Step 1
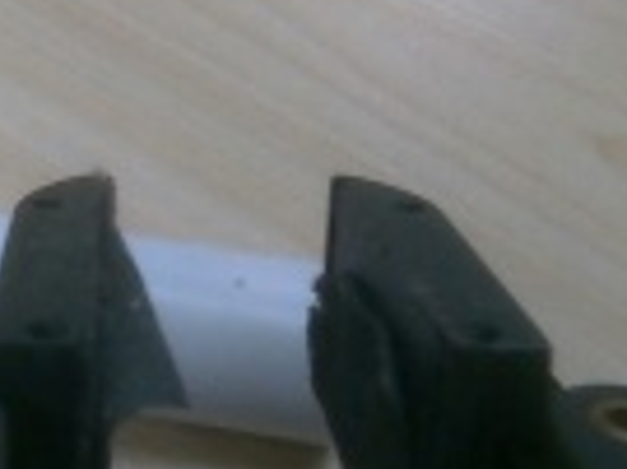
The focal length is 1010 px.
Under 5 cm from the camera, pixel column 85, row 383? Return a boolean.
False
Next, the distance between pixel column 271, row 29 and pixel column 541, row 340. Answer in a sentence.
My estimate is 13.5 cm.
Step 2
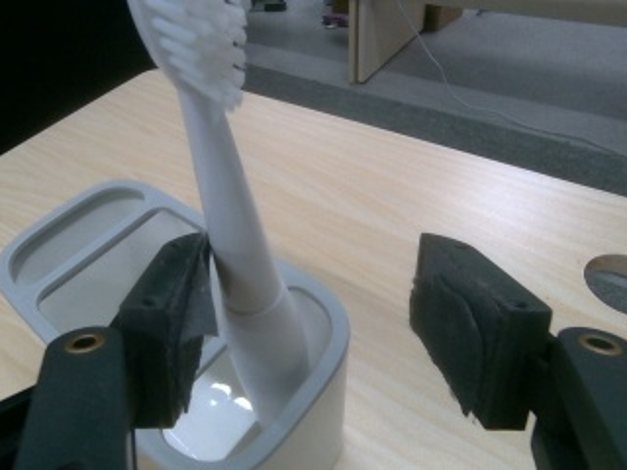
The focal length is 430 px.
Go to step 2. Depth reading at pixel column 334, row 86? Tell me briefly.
About 179.7 cm from the camera.
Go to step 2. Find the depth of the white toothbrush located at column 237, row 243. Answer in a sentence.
Its depth is about 7.9 cm.
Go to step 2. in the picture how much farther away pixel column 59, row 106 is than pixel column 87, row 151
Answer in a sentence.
Pixel column 59, row 106 is 30.8 cm farther back.
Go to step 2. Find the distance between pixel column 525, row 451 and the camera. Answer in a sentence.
The camera is 22.1 cm from pixel column 525, row 451.
